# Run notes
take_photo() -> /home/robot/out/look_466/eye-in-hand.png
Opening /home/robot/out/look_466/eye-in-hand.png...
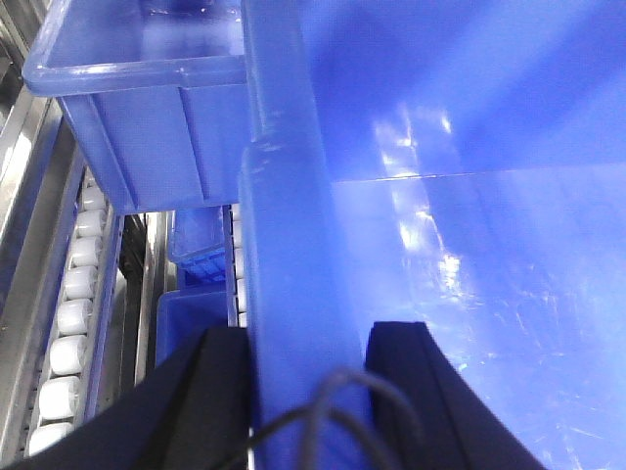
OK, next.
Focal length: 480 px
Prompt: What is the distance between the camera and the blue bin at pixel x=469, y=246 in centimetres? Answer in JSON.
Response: {"estimate_cm": 32.2}

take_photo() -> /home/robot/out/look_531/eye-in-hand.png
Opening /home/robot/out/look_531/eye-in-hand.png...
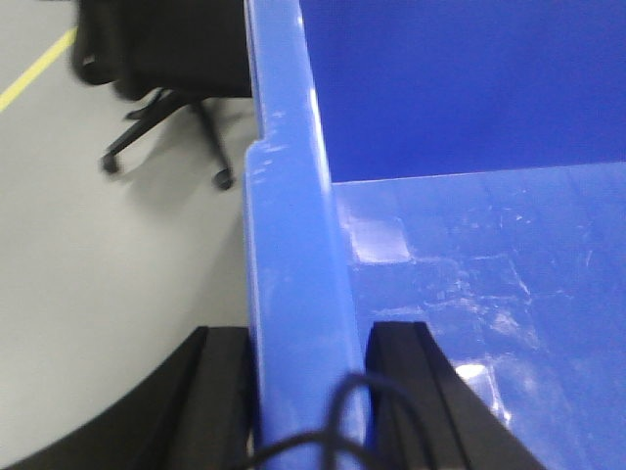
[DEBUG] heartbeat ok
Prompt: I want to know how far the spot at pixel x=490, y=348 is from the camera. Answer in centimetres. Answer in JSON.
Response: {"estimate_cm": 27.2}

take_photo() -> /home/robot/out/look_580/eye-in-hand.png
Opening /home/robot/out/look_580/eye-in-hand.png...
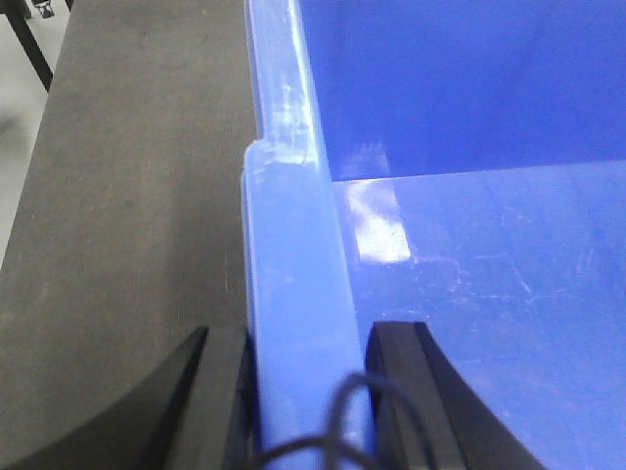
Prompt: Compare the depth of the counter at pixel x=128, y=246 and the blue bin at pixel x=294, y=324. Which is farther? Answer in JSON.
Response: {"estimate": "counter"}

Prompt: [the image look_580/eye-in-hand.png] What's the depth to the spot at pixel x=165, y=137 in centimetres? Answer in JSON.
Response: {"estimate_cm": 63.2}

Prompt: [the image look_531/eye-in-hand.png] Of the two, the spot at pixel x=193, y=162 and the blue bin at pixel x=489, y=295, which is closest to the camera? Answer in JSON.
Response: {"estimate": "blue bin at pixel x=489, y=295"}

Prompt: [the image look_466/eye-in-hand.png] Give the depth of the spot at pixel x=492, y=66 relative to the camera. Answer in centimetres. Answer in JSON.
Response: {"estimate_cm": 26.6}

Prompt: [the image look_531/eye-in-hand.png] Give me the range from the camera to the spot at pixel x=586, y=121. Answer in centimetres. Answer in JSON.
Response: {"estimate_cm": 30.6}

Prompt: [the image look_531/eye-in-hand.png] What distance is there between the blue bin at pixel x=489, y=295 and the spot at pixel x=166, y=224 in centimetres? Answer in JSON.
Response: {"estimate_cm": 124.9}

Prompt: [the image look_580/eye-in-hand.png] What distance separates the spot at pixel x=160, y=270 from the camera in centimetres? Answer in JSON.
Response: {"estimate_cm": 51.0}

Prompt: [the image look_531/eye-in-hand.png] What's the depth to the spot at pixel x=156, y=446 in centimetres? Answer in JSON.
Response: {"estimate_cm": 7.1}

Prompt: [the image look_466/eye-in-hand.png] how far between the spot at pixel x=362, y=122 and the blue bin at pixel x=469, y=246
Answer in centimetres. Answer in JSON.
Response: {"estimate_cm": 10.9}

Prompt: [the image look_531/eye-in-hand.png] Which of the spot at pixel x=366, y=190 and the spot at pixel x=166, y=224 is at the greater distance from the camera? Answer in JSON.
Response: {"estimate": "spot at pixel x=166, y=224"}

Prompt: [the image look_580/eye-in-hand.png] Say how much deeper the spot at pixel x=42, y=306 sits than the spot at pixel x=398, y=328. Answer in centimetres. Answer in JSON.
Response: {"estimate_cm": 39.0}

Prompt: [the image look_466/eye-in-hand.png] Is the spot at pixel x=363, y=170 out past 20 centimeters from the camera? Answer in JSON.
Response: {"estimate": true}

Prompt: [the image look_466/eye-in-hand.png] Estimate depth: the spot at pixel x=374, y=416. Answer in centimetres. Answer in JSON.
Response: {"estimate_cm": 8.8}

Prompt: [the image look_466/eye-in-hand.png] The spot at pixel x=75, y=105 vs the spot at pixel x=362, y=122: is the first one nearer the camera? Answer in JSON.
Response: {"estimate": false}

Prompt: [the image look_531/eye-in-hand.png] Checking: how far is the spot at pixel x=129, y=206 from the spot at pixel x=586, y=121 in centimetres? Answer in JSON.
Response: {"estimate_cm": 124.9}

